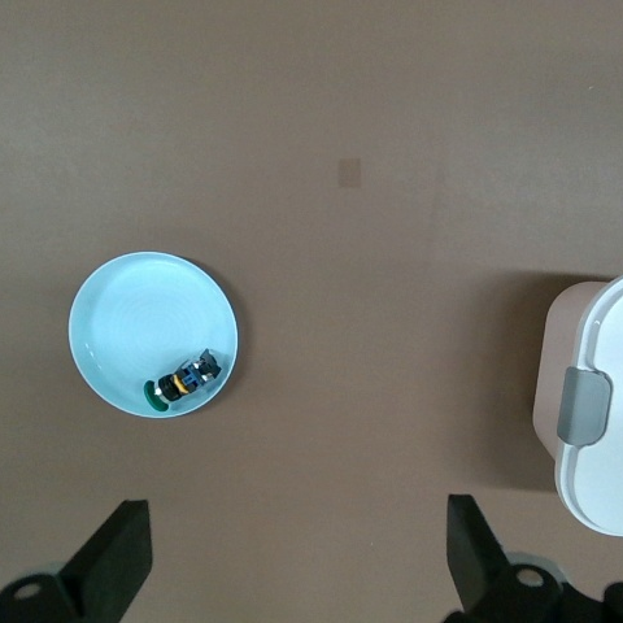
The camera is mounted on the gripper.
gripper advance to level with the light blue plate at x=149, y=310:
39.4 centimetres
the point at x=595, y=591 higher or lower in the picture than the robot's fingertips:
lower
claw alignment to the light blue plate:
left: 19.3 centimetres, then up: 3.5 centimetres
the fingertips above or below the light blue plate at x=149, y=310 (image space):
below
